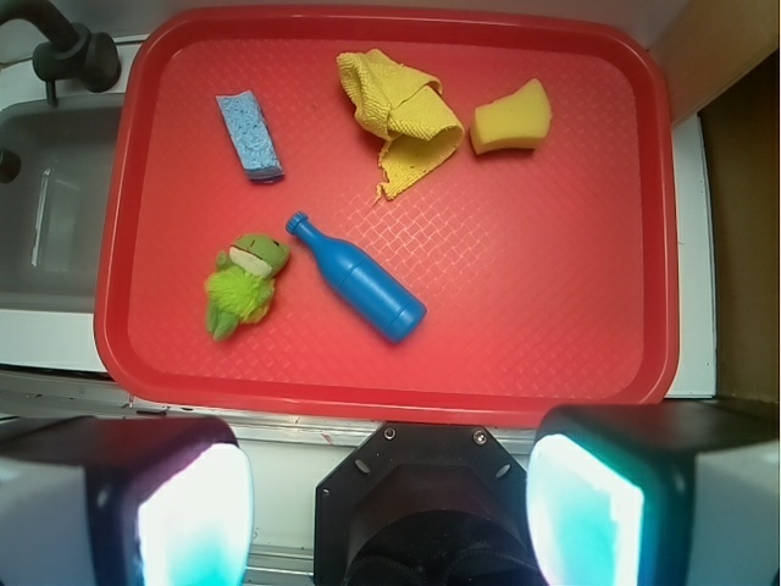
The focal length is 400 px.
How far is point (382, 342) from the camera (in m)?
0.297
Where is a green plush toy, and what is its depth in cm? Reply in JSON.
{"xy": [245, 285], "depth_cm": 27.6}
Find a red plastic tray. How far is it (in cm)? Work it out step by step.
Pixel: (549, 354)
Opposite edges: (109, 199), (675, 229)
Size in pixels = sqrt((675 - 109)^2 + (229 - 199)^2) = 567 px
Actual size: about 42.7 cm
Depth = focal length * actual size / size in pixels = 400 * 42.7 / 567 = 30.1 cm
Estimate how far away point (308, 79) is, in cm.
31.6
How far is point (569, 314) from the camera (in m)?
0.299
